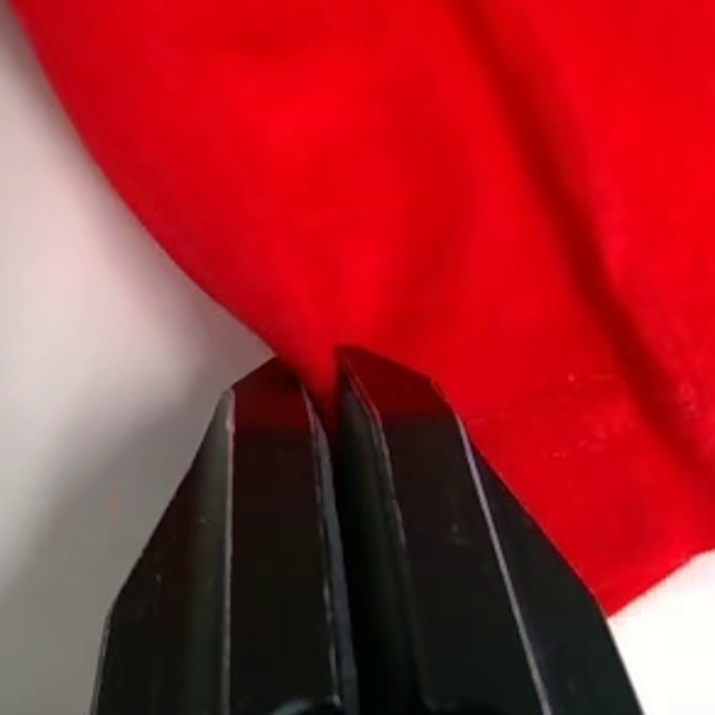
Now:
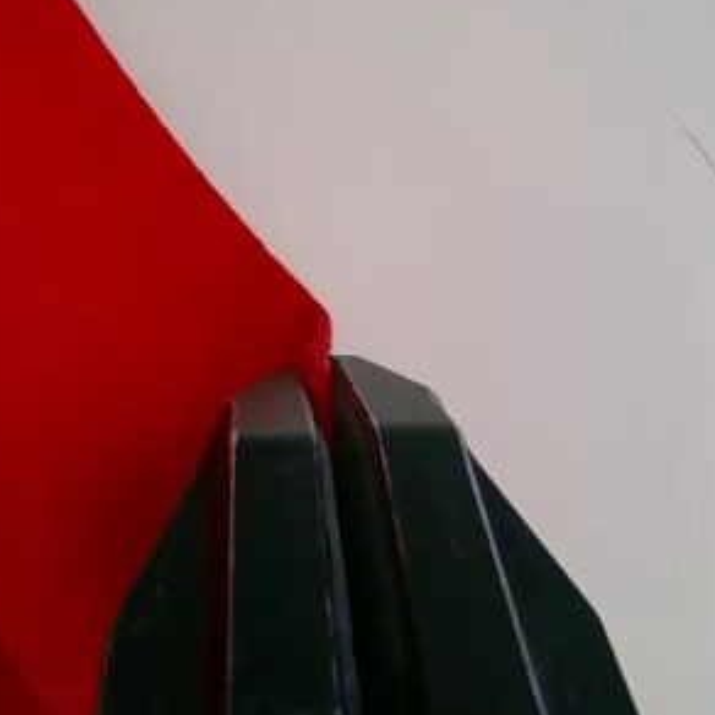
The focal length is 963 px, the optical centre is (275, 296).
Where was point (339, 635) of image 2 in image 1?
on the gripper
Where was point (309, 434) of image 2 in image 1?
on the gripper
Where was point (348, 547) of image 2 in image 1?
on the gripper
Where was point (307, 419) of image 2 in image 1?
on the gripper
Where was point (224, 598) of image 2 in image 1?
on the gripper
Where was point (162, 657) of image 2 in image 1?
on the gripper
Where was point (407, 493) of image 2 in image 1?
on the gripper
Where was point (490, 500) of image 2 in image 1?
on the gripper
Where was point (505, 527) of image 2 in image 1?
on the gripper
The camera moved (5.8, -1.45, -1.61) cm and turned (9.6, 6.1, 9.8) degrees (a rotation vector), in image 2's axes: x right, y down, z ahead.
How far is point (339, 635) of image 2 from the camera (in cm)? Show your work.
Match in image 1: it moves with the camera, so can't triangulate
Estimated depth ≈ 6.0 cm
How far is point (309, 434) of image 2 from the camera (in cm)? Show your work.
Match in image 1: it moves with the camera, so can't triangulate
Estimated depth ≈ 7.4 cm
